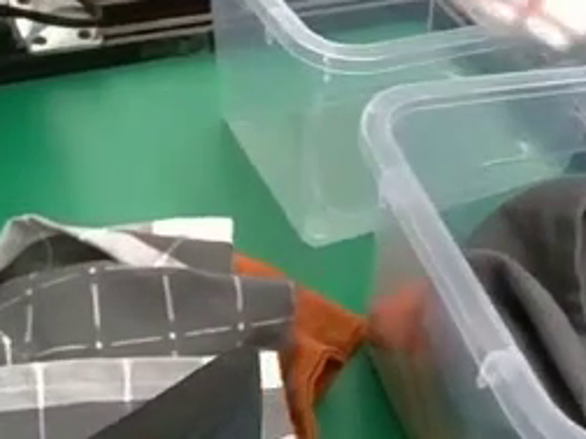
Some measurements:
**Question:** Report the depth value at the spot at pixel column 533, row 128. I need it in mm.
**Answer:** 356 mm

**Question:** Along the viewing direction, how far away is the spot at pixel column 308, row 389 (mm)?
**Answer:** 346 mm

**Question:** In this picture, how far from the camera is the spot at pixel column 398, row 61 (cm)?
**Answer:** 34.7 cm

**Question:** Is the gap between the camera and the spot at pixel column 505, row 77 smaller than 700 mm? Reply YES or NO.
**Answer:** YES

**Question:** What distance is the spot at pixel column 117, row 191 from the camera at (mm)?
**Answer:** 478 mm

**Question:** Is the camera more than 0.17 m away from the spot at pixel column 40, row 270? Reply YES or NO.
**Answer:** YES

